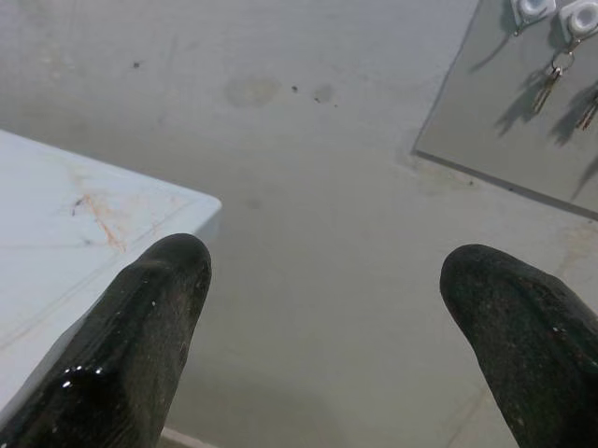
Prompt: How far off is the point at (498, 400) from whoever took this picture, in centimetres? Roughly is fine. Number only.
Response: 8

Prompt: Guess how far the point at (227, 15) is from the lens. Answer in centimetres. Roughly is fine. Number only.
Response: 51

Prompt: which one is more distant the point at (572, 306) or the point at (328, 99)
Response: point at (328, 99)

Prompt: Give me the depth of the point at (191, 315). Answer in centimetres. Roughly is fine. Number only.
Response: 9

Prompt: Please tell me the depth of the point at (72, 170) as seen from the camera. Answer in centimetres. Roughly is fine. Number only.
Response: 46

